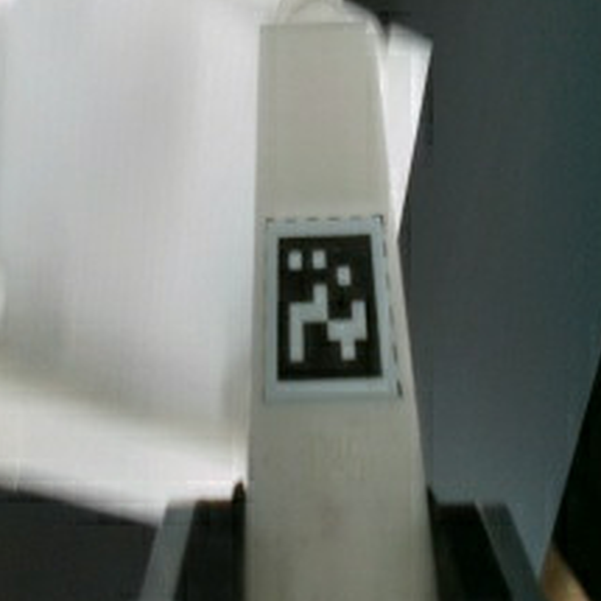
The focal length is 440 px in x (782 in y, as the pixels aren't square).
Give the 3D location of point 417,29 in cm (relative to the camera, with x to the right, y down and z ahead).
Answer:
(6.4, -8.3, 24.0)

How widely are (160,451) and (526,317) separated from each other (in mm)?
222

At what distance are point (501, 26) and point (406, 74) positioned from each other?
0.07 metres

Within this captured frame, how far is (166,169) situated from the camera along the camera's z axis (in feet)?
0.77

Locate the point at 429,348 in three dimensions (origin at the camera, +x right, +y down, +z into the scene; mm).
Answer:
(78, 16, 269)

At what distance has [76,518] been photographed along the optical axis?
0.855ft

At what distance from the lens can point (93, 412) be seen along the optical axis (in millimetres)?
236

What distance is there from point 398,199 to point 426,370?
76 mm

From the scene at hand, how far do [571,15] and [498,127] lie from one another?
5.3 centimetres

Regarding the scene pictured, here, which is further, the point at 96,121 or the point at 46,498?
the point at 46,498

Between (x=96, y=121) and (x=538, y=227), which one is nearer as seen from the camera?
(x=96, y=121)

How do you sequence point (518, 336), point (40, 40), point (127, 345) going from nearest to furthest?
point (40, 40), point (127, 345), point (518, 336)

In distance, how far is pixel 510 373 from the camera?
278 mm

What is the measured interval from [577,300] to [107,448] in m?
0.28

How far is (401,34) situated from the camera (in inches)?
9.42

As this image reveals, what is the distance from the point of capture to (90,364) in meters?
0.25

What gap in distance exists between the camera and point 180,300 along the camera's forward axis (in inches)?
9.69

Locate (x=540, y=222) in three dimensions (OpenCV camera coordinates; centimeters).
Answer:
(14.4, -2.6, 26.5)

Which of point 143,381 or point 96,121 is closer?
point 96,121

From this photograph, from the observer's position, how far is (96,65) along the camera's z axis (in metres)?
0.22

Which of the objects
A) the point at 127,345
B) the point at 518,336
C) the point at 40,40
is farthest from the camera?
the point at 518,336

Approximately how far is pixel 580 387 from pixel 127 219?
28.4 cm

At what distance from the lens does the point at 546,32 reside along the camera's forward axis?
24.7 centimetres
